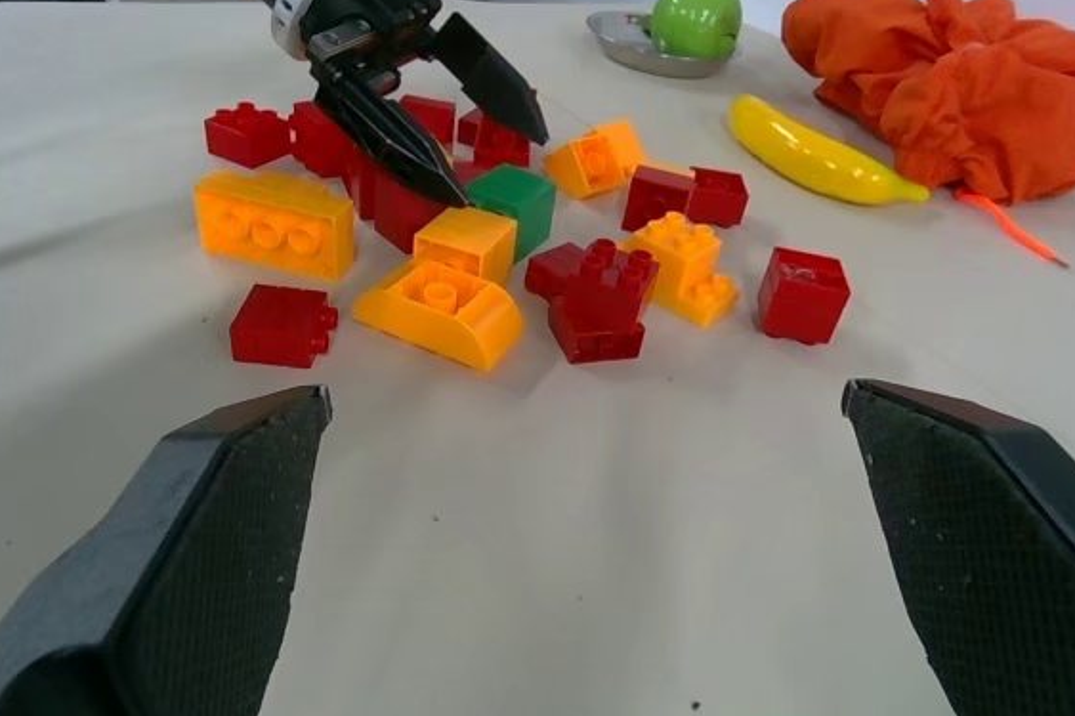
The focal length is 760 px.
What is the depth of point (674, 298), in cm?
33.7
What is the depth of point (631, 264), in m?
0.301
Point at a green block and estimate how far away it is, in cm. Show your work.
Pixel: (510, 191)
Edges: (496, 169), (546, 239)
Apparent size = √((546 - 496)² + (239 - 169)²) = 86 px
Real size ≈ 4.0 cm
Distance = focal length × real size / apparent size = 760 × 4.0 / 86 = 35.3 cm
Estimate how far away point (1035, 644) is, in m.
0.066
